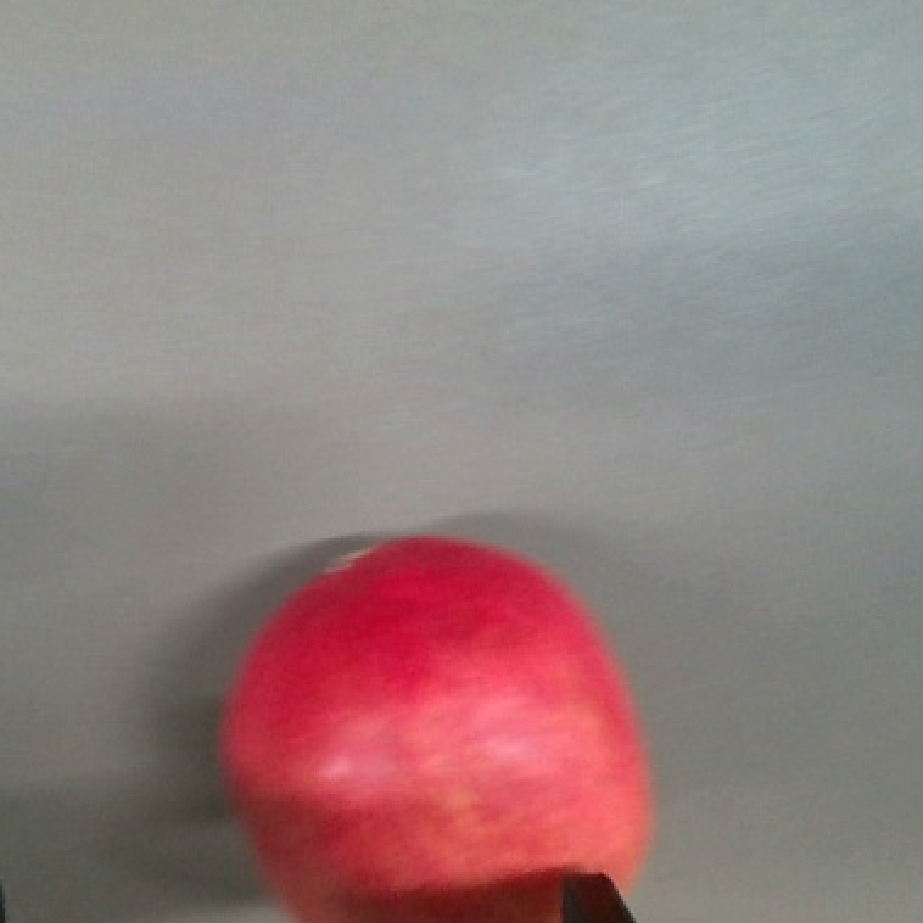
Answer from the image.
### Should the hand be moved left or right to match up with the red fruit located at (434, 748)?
right

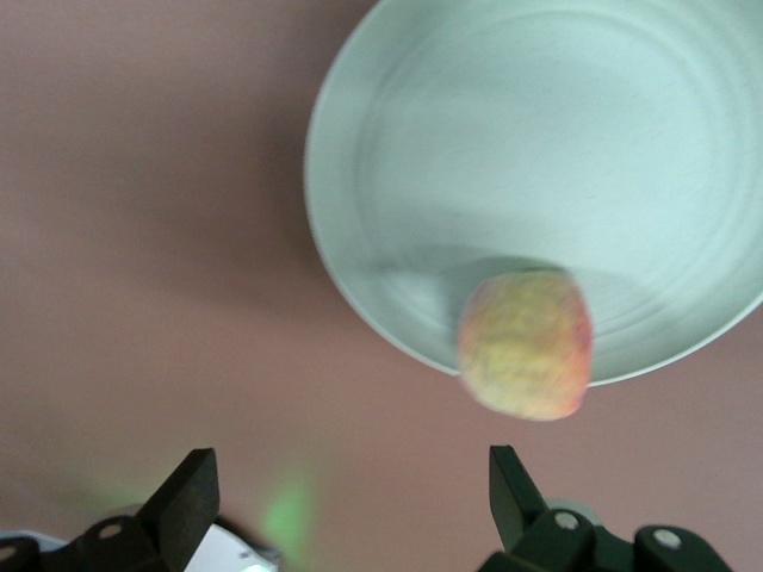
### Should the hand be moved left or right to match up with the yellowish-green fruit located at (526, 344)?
right

